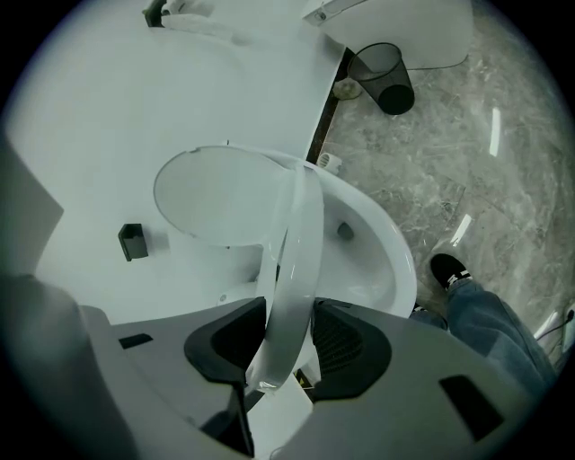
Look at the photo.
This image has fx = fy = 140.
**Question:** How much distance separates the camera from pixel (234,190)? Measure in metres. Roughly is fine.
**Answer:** 0.42

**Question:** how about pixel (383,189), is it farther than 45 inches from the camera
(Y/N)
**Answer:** N

